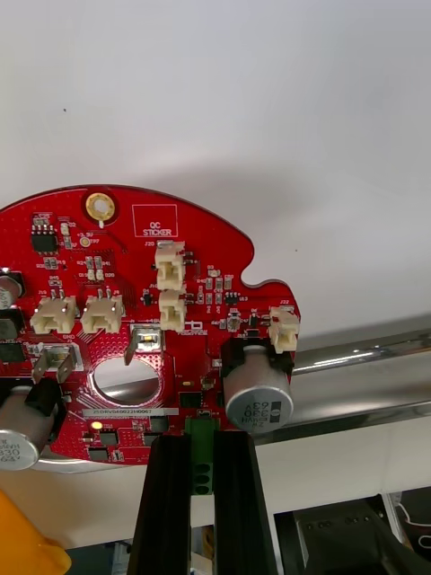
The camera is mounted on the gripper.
The surface at [65, 71] lies at a distance from the surface at [345, 149] of about 0.092 meters.
From the look of it, the surface at [135, 49] is 0.101 meters from the camera.
From the lens, the surface at [345, 149] is about 0.119 meters away.
From the look of it, the surface at [375, 150] is 0.120 meters from the camera.
The distance from the surface at [321, 157] to the surface at [135, 49] is 0.068 meters.
The picture puts the surface at [17, 177] at a depth of 0.117 meters.
Of the surface at [321, 157] and the surface at [273, 462], the one with the larger depth is the surface at [273, 462].
The surface at [65, 71] appears at a camera distance of 0.102 meters.
